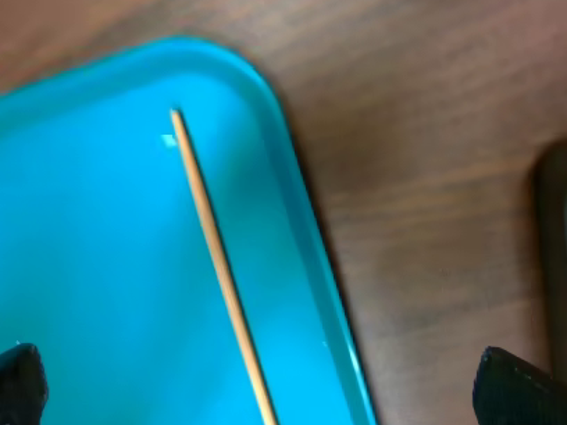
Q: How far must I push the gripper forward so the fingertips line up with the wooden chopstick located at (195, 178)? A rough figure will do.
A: 5 inches.
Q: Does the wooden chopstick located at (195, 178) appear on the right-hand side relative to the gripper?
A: No.
